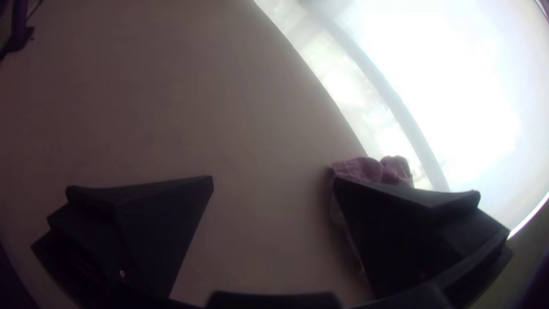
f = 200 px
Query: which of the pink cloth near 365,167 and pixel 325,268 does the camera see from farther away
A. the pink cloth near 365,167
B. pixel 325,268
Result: A
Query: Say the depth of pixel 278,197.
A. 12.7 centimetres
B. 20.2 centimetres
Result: B
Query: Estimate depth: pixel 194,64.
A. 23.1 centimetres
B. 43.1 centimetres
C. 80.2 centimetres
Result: A
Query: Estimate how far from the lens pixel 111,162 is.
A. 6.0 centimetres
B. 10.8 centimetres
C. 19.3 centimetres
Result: B
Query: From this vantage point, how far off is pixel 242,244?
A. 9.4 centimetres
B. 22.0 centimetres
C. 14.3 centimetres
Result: C
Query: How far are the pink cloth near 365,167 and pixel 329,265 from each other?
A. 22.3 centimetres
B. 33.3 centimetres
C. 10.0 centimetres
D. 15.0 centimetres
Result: D
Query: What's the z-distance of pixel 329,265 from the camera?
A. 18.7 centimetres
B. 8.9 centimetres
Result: A
